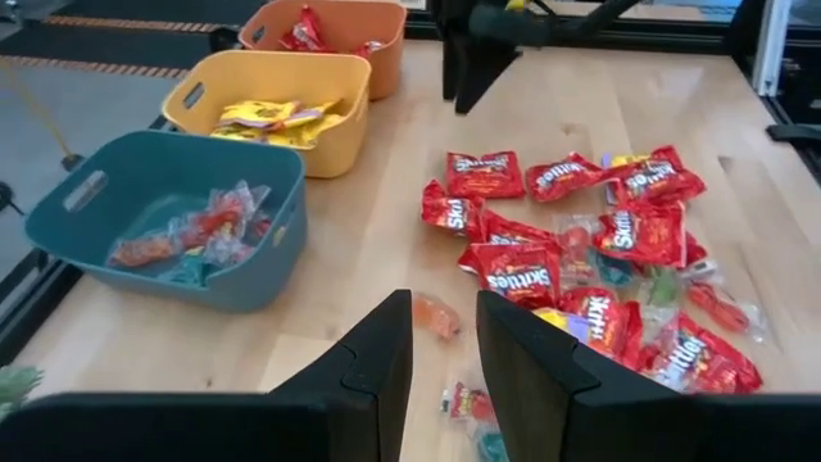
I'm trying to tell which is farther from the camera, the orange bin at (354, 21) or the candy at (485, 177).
orange bin

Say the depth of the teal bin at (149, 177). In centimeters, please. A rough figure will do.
42

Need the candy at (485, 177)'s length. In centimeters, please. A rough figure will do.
8

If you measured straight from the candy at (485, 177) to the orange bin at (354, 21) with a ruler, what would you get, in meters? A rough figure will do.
0.34

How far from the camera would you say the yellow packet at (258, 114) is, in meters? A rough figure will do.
0.48

